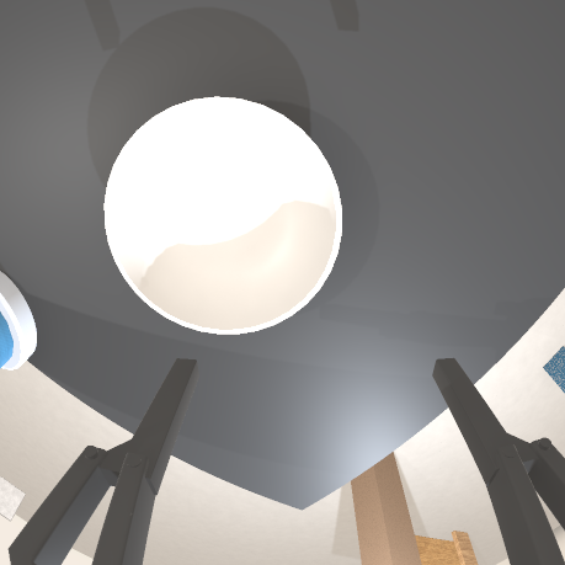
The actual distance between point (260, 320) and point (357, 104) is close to 5 inches.
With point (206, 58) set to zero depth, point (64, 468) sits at 64 inches.
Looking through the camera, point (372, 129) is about 7 inches away.
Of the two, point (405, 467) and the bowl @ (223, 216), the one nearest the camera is the bowl @ (223, 216).
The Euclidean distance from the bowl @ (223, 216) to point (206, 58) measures 3 inches.
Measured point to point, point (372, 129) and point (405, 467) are 73 inches apart.
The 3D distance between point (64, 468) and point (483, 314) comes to 100 inches.
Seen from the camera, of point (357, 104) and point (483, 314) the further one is point (483, 314).
